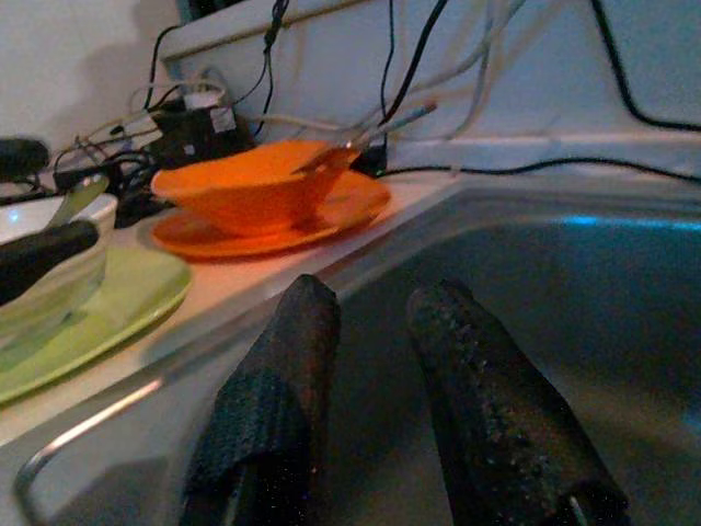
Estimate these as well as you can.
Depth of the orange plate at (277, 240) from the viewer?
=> 359 mm
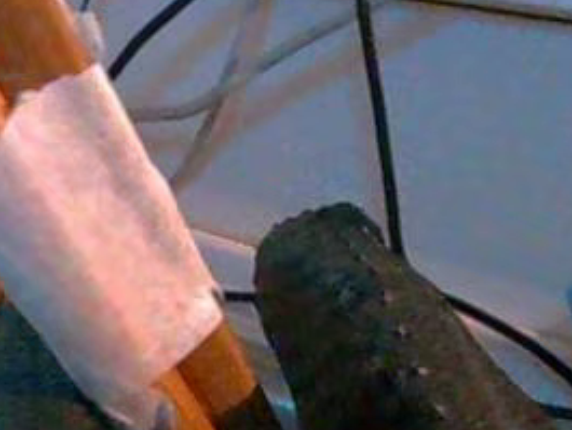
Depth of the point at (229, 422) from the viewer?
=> 74 mm
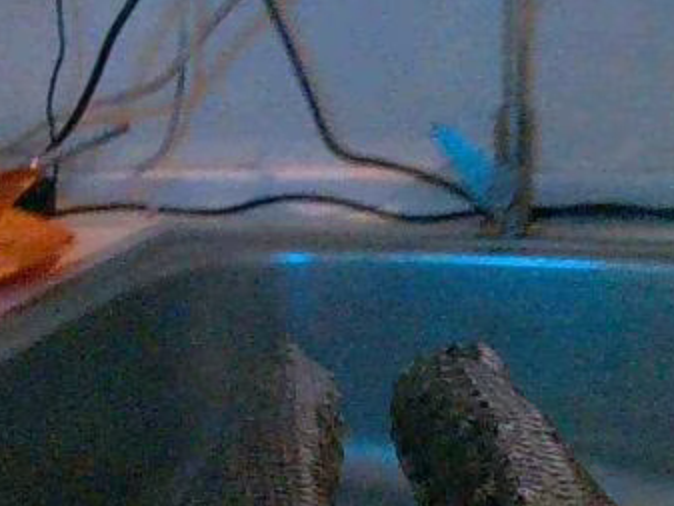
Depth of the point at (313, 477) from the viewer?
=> 71 mm
